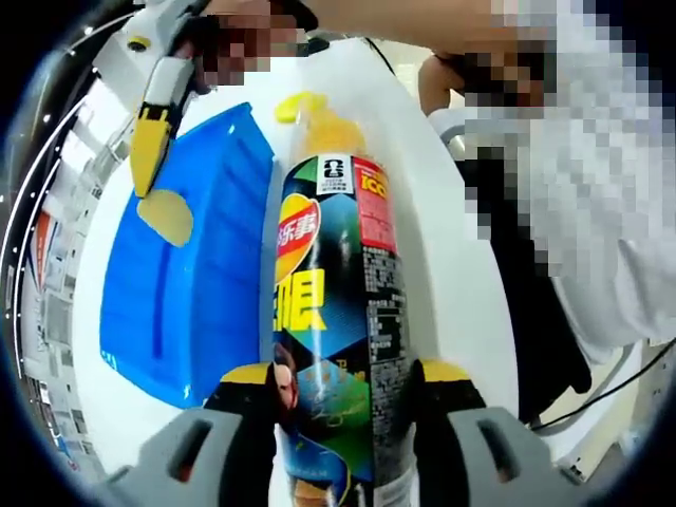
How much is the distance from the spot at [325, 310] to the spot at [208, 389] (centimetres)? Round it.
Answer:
8
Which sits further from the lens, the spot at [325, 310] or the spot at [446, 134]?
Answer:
spot at [446, 134]
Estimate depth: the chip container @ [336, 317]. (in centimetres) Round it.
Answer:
8
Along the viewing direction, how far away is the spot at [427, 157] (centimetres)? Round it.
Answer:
17
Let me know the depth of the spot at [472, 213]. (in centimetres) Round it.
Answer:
15
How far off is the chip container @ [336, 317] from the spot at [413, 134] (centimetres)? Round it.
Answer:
19
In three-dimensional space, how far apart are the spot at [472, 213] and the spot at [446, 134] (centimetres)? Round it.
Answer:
25
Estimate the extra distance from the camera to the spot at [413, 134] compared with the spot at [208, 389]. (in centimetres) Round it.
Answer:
10
